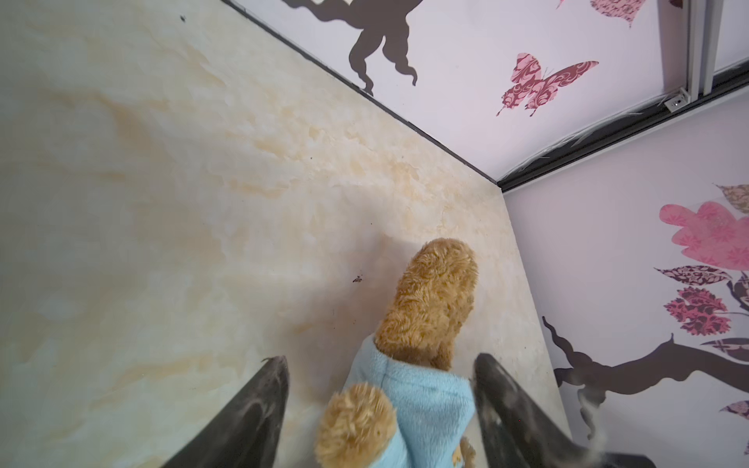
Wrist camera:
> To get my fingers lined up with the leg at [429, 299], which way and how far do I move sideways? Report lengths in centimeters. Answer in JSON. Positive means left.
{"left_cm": -4.7}
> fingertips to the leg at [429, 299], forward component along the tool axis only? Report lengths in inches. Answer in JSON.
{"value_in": 4.6}
